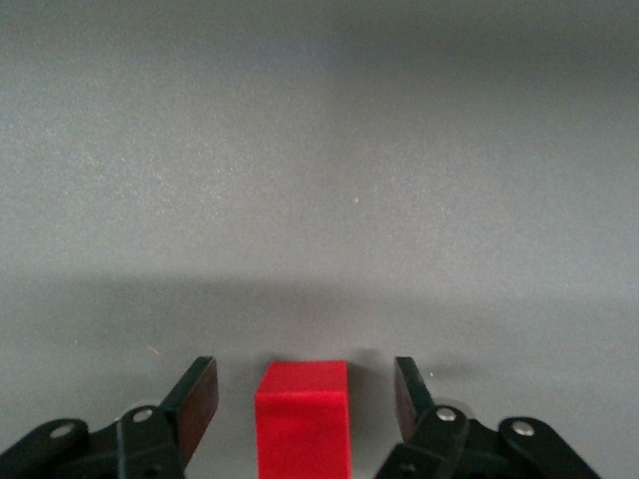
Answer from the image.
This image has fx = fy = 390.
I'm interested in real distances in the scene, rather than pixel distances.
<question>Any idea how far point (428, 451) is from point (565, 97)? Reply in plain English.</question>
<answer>Around 17.4 centimetres, point to point.</answer>
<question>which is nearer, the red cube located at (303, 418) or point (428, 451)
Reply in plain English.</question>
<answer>Point (428, 451) is closest.</answer>
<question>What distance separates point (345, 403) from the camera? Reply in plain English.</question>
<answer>14.7 centimetres from the camera.</answer>
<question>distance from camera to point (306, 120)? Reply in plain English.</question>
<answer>Depth: 18.0 centimetres.</answer>
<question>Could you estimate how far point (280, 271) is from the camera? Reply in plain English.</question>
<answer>It's roughly 18.1 centimetres from the lens.</answer>
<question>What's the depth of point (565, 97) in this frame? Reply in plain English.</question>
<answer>Maybe 18.0 centimetres.</answer>
